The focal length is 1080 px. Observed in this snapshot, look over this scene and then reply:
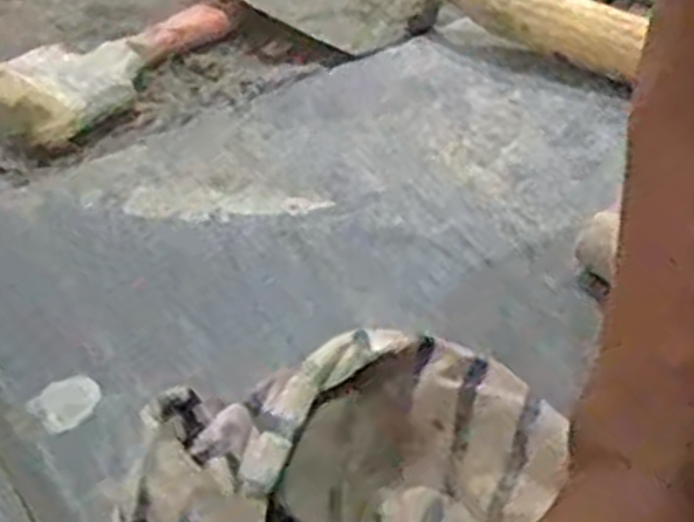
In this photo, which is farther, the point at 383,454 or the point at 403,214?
the point at 403,214

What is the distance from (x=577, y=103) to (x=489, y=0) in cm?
7.5

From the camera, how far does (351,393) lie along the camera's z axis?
14.02 inches

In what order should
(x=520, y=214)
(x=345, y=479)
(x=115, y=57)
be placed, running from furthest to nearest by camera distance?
(x=115, y=57) > (x=520, y=214) > (x=345, y=479)

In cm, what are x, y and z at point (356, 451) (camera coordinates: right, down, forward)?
(0.3, 6.2, 35.8)

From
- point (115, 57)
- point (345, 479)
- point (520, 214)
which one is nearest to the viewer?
point (345, 479)

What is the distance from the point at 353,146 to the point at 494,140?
0.069m

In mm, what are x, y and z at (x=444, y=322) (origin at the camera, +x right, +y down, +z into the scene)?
(39, 25, 436)

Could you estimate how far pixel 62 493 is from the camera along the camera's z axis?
391mm

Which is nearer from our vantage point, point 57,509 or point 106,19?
point 57,509

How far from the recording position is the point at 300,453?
0.356 meters

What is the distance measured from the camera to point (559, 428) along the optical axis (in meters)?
0.348

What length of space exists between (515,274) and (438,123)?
0.118m

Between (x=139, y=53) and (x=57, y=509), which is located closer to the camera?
(x=57, y=509)

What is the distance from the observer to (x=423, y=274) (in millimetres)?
457

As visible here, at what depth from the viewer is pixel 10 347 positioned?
439 millimetres

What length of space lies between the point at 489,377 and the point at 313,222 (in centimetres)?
15.4

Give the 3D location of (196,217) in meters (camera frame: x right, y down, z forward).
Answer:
(-0.068, -0.020, 0.493)

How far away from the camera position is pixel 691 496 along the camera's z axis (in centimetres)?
30.5

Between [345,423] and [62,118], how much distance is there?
27.1 centimetres

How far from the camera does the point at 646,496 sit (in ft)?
1.007

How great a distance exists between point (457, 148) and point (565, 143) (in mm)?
52

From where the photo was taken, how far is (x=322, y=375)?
1.168 ft
